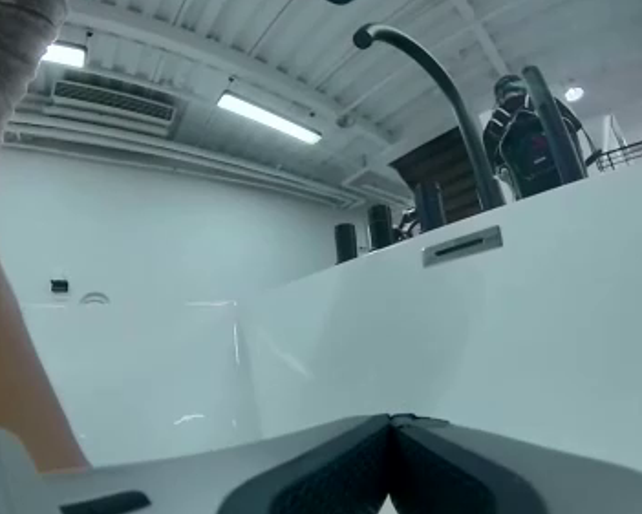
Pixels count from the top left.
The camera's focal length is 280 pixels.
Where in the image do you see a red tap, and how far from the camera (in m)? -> This image doesn't seem to have a red tap in it.
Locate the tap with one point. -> column 461, row 116
